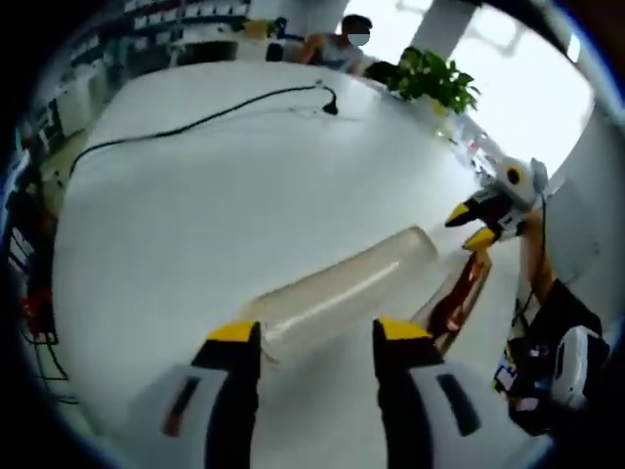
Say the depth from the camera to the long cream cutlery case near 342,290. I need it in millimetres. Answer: 180 millimetres
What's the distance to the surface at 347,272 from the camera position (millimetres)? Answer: 193 millimetres
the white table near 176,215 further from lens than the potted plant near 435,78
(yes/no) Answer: no
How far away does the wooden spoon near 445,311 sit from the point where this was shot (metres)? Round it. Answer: 0.17 metres
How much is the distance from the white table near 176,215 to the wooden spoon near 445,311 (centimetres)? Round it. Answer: 29 centimetres
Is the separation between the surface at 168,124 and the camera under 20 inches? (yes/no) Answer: yes
